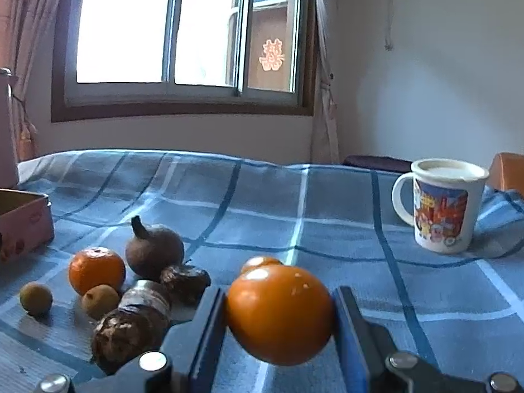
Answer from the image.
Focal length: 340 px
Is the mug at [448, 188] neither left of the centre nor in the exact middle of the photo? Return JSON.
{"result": "yes"}
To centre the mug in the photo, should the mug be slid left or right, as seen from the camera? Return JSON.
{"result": "left"}
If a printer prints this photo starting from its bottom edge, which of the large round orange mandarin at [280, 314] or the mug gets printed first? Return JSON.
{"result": "the large round orange mandarin"}
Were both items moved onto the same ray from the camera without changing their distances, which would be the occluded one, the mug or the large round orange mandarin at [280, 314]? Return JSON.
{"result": "the mug"}
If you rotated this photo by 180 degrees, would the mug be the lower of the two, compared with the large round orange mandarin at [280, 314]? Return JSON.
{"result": "yes"}
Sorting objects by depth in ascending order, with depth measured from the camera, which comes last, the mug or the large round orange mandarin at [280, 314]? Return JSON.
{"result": "the mug"}
